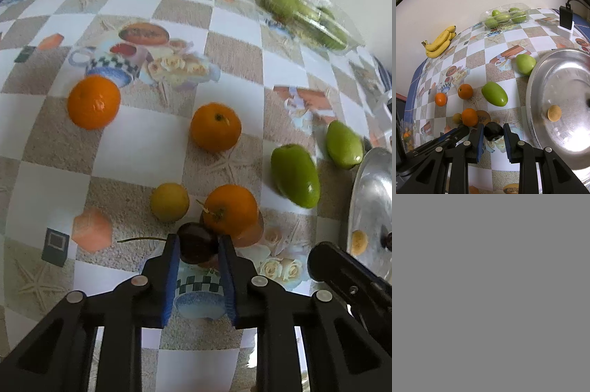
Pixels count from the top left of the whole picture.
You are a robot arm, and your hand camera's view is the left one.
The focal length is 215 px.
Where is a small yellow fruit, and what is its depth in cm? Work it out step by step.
Location: (170, 202)
Edge pixels: (169, 182), (169, 223)
Apparent size = 223 − 182 = 41 px
Actual size ≈ 2.6 cm
Distance = focal length × actual size ÷ apparent size = 215 × 2.6 ÷ 41 = 13.6 cm
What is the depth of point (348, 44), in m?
0.229
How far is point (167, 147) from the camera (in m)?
0.159
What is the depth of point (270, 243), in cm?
16.4
